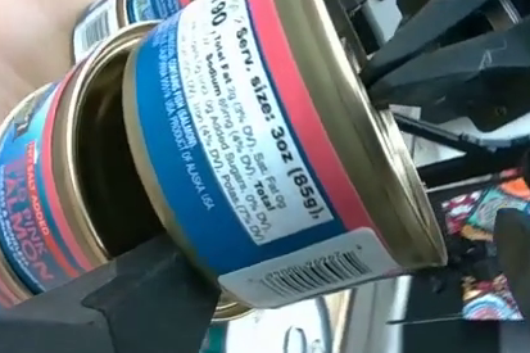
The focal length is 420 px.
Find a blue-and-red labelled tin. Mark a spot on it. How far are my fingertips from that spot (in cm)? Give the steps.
Where the fingertips would meet: pixel (364, 225), depth ≈ 11.0 cm
Blue-and-red labelled tin: pixel (286, 193), depth ≈ 7.8 cm
Forward = object depth - fingertip depth = 7.8 - 11.0 = -3.2 cm
Right of the fingertips ≈ -1.7 cm
Down from the fingertips ≈ -1.2 cm
Distance = √(forward² + right² + down²) = √((-3.2)² + (-1.7)² + (-1.2)²) = 3.8 cm
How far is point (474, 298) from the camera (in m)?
2.42
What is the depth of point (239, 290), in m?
0.09
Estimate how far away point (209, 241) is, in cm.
8.3
